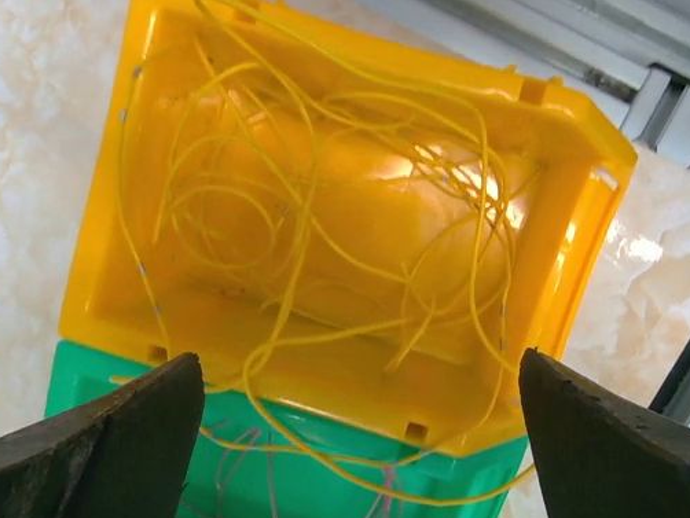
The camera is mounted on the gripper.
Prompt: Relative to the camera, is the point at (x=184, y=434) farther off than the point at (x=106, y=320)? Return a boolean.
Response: False

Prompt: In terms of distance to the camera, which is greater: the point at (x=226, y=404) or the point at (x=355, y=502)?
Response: The point at (x=355, y=502).

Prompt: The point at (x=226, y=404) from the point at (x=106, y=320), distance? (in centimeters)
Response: 4.8 centimeters.

